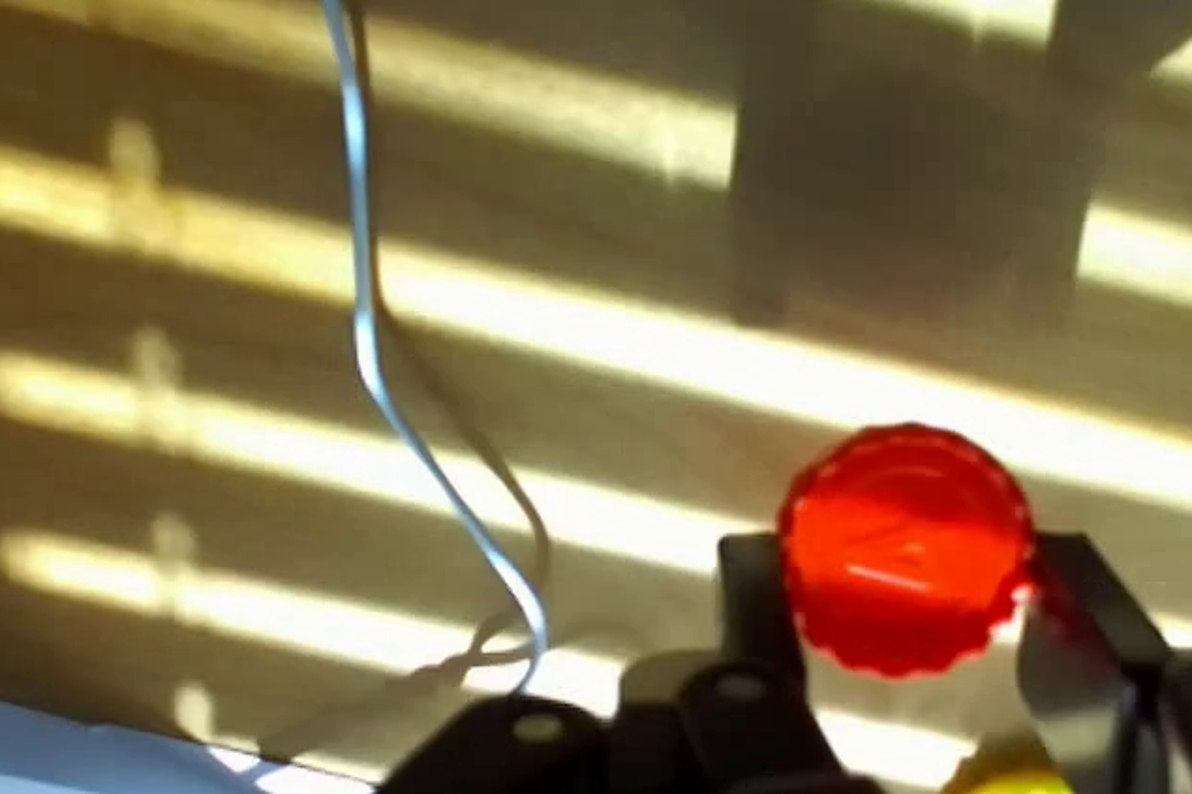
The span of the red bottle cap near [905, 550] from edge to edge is 1.1 inches.
